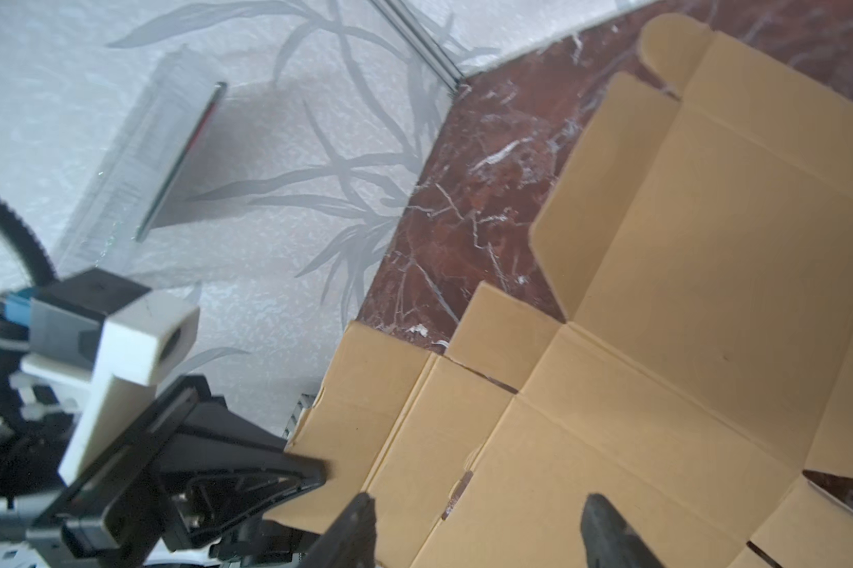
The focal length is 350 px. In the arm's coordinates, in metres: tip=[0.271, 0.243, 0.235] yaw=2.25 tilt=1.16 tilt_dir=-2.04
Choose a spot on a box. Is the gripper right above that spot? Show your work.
Box: pixel (638, 409)
Where the gripper would land: (660, 515)
Offset right in the picture ≈ 0.011 m (measured parallel to the ground, though from here the point appears left of the landing spot)
Offset up in the picture ≈ 0.047 m
Picture right, in the arm's axes = (cos(yaw), sin(yaw)) = (cos(2.25), sin(2.25)) = (-0.628, 0.778)
Picture up, in the arm's axes = (-sin(yaw), cos(yaw)) = (-0.778, -0.628)
Move = offset right × picture right + offset up × picture up = 0.011 × (-0.628, 0.778) + 0.047 × (-0.778, -0.628) = (-0.043, -0.021) m
Target = tip + move = (0.271, 0.243) + (-0.043, -0.021) = (0.228, 0.222) m
Length of the move = √((-0.043)² + (-0.021)²) = 0.048 m
Lined up (within 0.02 m)? 0.048 ≥ 0.02, so no
